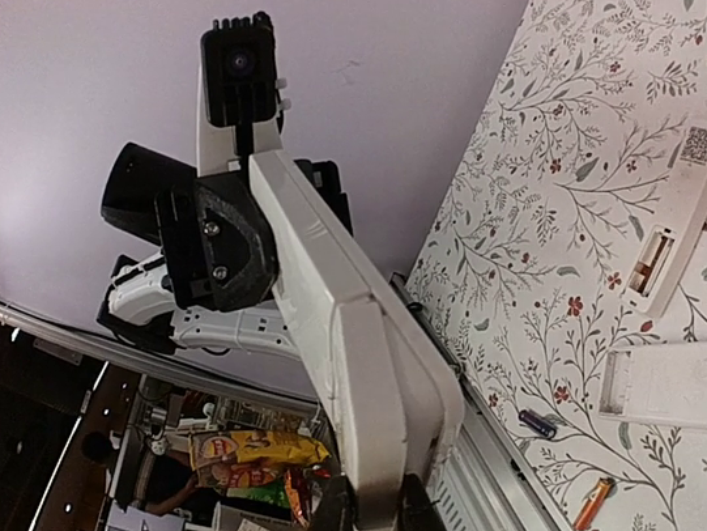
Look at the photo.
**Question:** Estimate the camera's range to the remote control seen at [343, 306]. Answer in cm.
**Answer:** The remote control seen at [343, 306] sits about 10.0cm away.

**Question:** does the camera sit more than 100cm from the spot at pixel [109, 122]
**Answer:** no

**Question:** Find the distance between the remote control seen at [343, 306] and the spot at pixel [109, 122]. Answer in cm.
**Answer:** Somewhere around 65.7cm.

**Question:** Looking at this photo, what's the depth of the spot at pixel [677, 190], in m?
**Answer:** Looks like 0.255m.

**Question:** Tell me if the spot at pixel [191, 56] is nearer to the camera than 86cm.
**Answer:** yes

